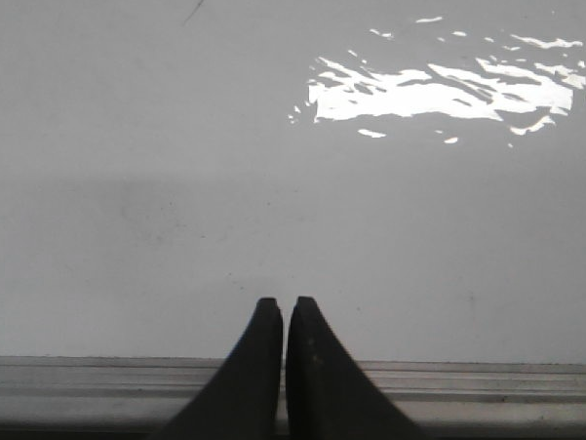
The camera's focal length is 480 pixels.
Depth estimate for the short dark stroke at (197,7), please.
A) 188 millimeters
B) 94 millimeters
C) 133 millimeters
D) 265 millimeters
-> A) 188 millimeters
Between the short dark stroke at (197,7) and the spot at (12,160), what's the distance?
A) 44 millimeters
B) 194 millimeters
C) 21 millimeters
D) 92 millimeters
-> D) 92 millimeters
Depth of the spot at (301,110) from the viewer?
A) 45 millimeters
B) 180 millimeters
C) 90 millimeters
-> B) 180 millimeters
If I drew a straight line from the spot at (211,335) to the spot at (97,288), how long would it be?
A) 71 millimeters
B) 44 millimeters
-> B) 44 millimeters
